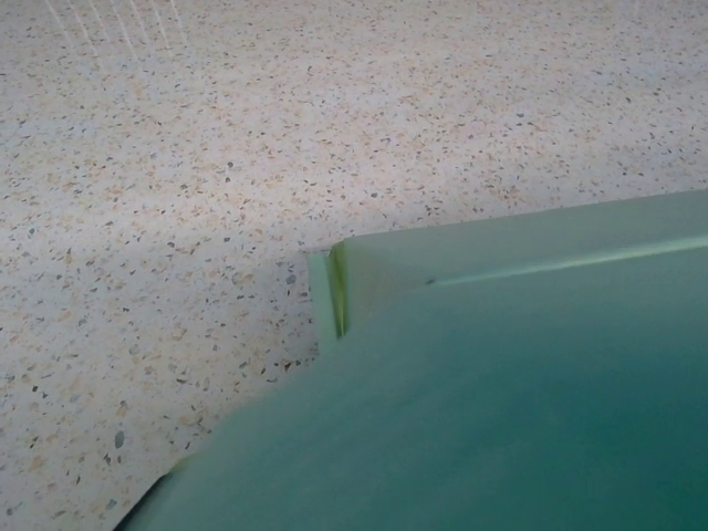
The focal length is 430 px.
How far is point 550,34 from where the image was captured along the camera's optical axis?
0.312m

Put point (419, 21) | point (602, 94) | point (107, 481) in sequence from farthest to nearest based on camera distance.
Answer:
point (419, 21)
point (602, 94)
point (107, 481)

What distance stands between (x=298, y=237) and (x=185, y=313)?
0.059m

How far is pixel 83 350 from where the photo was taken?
0.167 metres

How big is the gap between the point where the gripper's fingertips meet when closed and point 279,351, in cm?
7.9

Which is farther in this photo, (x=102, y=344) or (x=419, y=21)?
(x=419, y=21)

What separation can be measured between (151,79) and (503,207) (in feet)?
0.784

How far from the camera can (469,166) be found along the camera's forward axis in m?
0.228

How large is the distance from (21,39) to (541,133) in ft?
1.222

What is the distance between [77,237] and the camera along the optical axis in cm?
20.2

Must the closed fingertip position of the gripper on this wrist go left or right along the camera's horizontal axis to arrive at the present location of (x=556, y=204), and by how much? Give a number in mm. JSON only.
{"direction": "right", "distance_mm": 99}

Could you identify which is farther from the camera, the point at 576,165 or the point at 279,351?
the point at 576,165

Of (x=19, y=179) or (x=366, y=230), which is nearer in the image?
(x=366, y=230)

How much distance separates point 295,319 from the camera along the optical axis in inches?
6.87

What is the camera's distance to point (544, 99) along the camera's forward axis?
264 mm

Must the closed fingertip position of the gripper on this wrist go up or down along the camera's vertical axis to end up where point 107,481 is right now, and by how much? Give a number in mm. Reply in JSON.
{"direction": "down", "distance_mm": 37}

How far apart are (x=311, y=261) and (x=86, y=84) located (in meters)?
0.216

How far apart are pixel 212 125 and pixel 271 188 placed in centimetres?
6.7

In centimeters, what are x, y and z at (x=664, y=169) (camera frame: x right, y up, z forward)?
(16.4, 5.0, 22.5)

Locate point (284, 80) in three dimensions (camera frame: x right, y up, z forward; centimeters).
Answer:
(-4.5, 12.0, 28.0)

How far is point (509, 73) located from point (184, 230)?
227mm

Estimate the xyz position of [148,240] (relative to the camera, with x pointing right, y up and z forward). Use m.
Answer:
(-0.096, 0.011, 0.200)

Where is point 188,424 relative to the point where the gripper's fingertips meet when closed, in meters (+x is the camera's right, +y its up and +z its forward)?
(-0.059, -0.022, 0.057)

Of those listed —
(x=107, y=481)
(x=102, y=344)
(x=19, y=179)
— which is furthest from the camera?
(x=19, y=179)

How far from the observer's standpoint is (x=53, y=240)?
0.201 metres

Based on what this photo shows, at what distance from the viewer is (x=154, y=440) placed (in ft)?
0.482

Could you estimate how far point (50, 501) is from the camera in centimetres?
13.6
